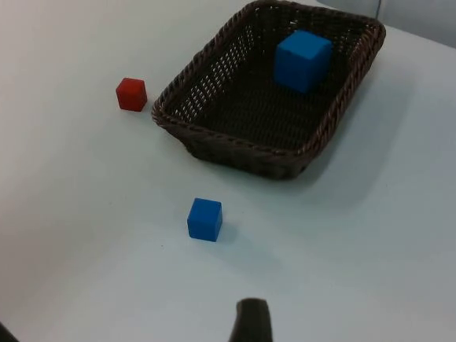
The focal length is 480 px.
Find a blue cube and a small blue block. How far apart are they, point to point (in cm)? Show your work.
Blue cube: at (304, 54), depth ≈ 57.1 cm
Small blue block: at (204, 220), depth ≈ 46.3 cm
Offset in the image plane ≈ 22.5 cm
Depth offset = 57.1 − 46.3 = 10.8 cm
Straight-line distance = √(offset in the image plane² + depth offset²) = √(22.5² + 10.8²) = 25.0 cm
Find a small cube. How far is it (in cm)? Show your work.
Pixel: (131, 90)
Edge pixels: (131, 79), (131, 110)
Size in the image = 110 − 79 = 31 px
Real size ≈ 3.9 cm
Distance = focal length × real size / size in the image = 480 × 3.9 / 31 = 60.4 cm
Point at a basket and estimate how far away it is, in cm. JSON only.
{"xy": [224, 106], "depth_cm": 60.0}
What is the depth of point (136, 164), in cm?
55.7
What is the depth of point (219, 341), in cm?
40.9
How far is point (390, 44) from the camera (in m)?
0.703
